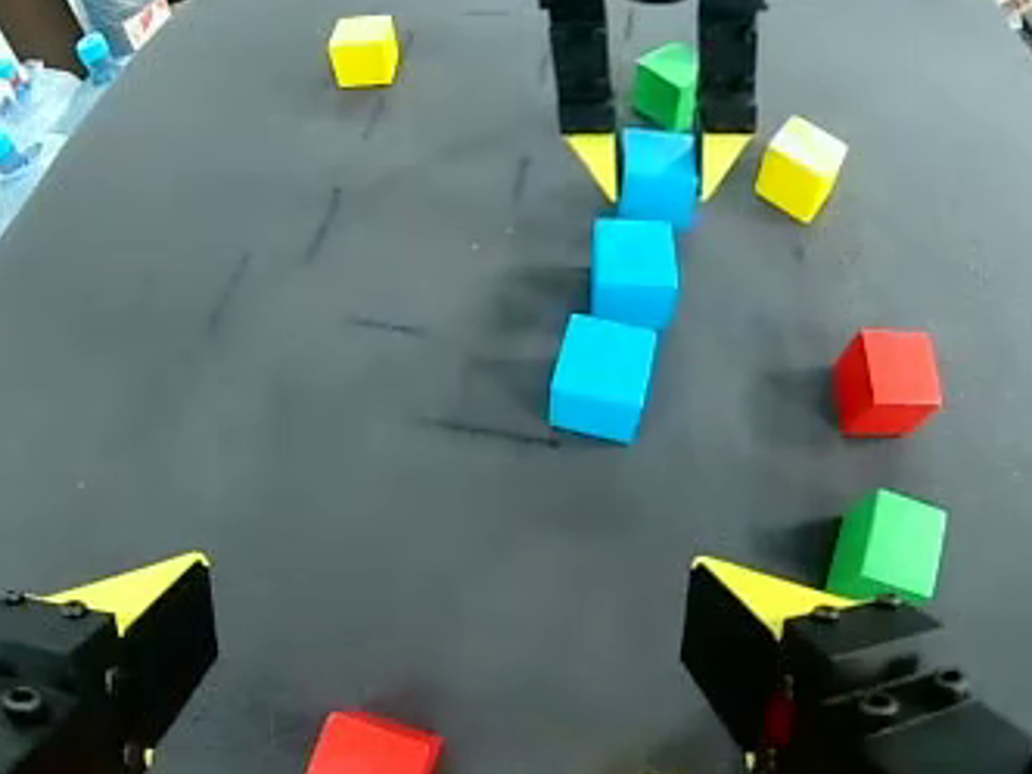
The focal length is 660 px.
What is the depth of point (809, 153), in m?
0.24
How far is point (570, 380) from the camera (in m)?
0.20
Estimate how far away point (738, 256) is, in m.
0.26
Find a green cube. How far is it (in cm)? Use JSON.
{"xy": [890, 539], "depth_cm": 16.0}
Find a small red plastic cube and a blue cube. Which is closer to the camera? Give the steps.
Small red plastic cube: pixel (371, 766), depth ≈ 14.8 cm
Blue cube: pixel (598, 390), depth ≈ 20.2 cm
Depths: 14.8 < 20.2
Answer: small red plastic cube
